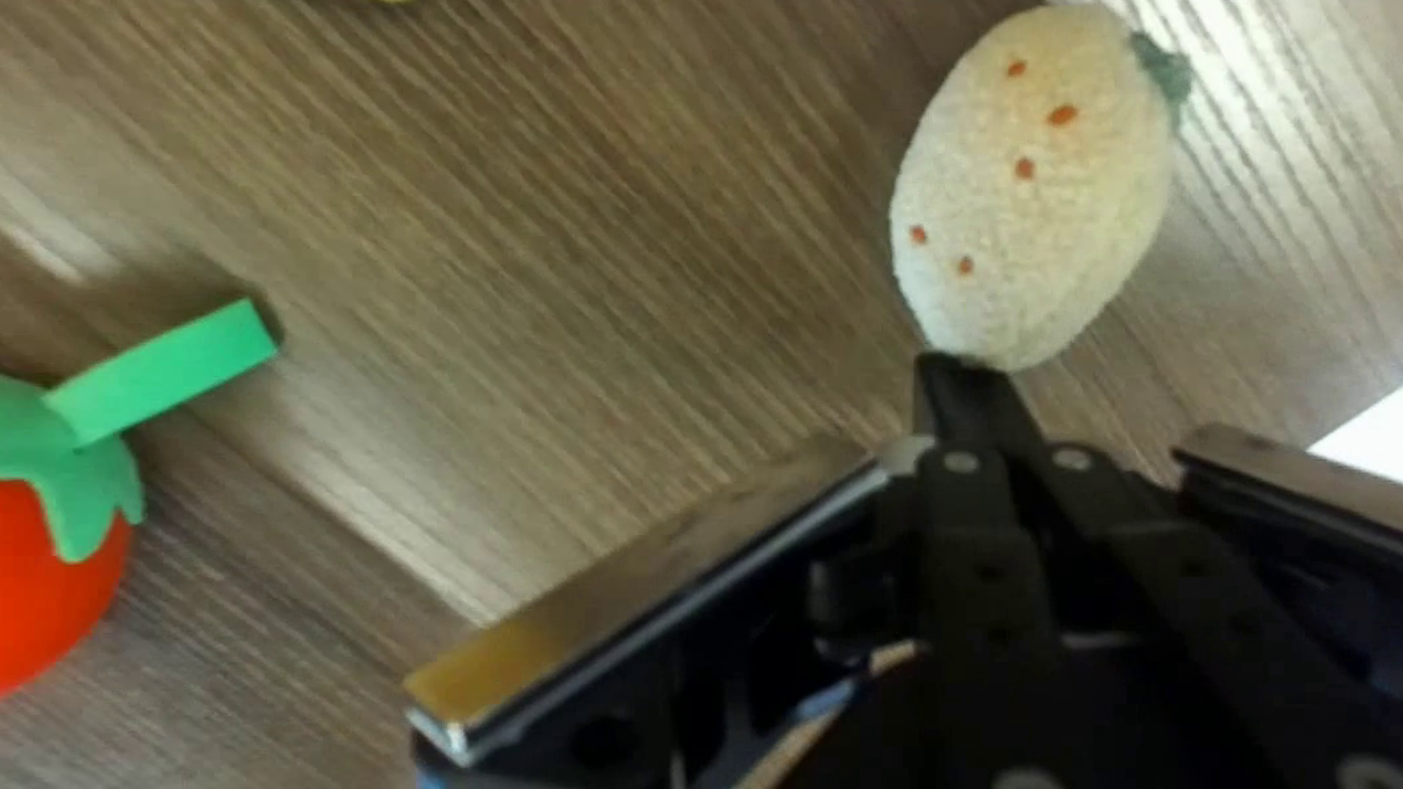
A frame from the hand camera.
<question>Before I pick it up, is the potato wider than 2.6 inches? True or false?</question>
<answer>False.</answer>
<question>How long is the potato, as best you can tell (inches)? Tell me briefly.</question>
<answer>Looks like 2.2 inches.</answer>
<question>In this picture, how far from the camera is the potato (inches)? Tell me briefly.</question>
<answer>Somewhere near 5.5 inches.</answer>
